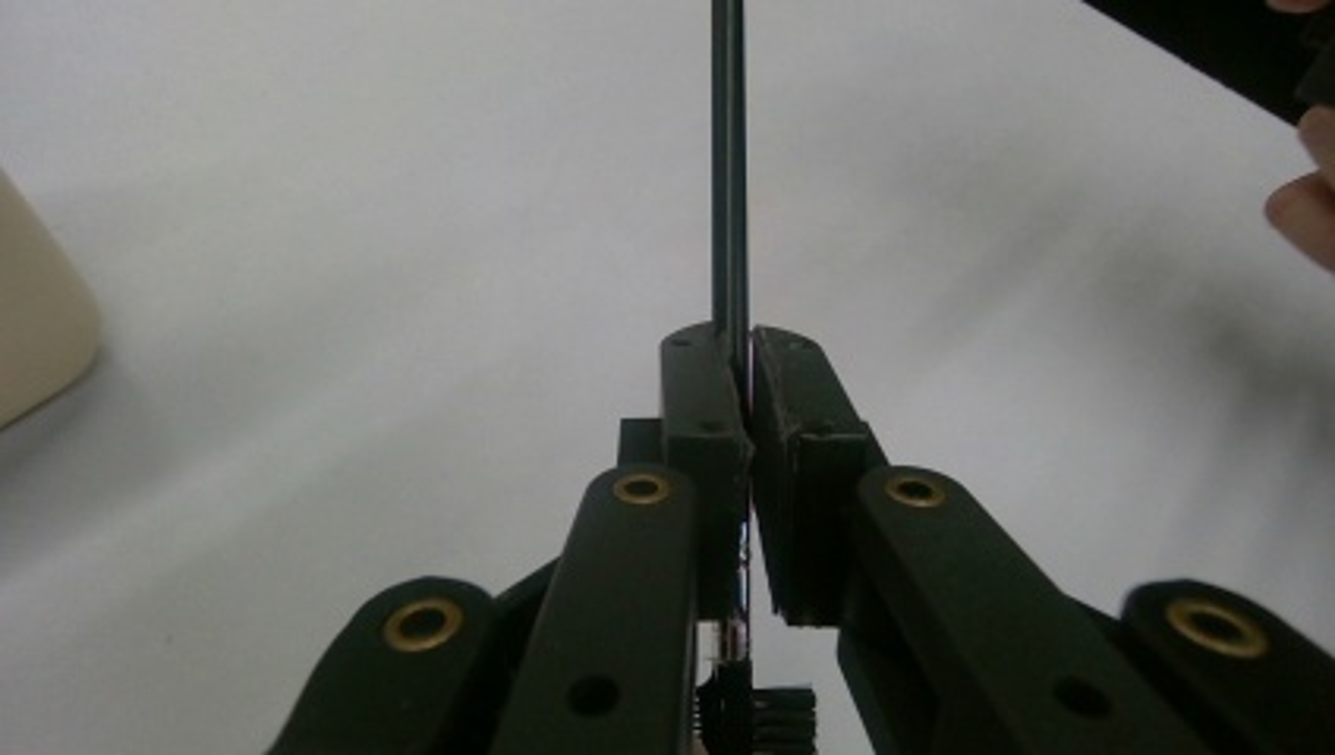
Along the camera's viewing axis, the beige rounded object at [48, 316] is six inches out.
